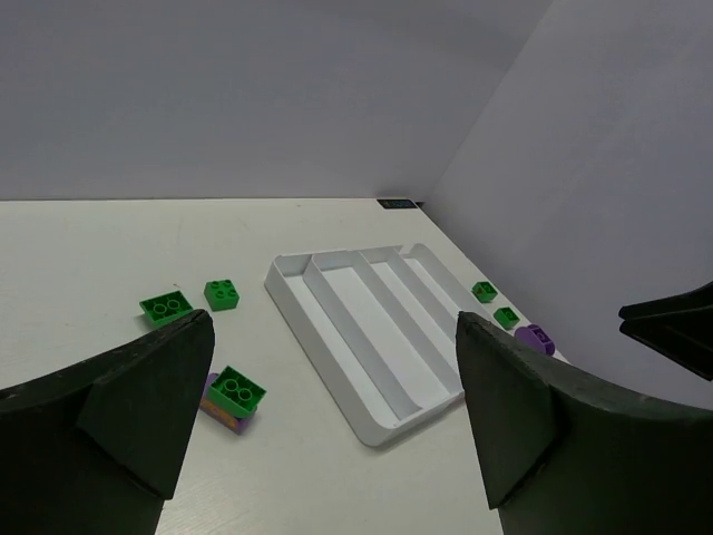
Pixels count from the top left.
How far is the surface at column 110, row 194 from me, looking through this camera (centimetres)? Roughly is fine.
59 cm
Is the surface at column 533, row 217 in front of the surface at column 452, row 221, as seen from the camera? Answer yes or no.
Yes
Tell me the distance from the camera to the surface at column 429, row 46. [centimetres] Roughly is fine.
71 cm
What's the z-distance of the surface at column 107, row 252 from the camera (centimetres)? Roughly is fine.
53 cm
